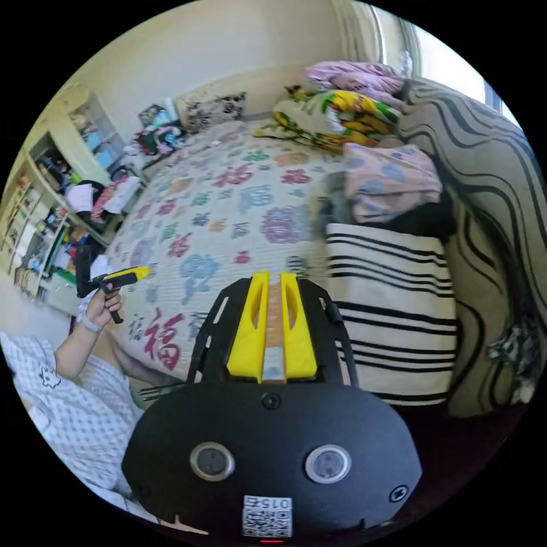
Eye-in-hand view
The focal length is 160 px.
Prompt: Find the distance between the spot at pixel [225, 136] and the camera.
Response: Roughly 40.2 inches

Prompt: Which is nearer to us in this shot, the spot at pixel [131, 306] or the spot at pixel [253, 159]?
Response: The spot at pixel [131, 306]

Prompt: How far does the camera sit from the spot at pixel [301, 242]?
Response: Roughly 18.4 inches

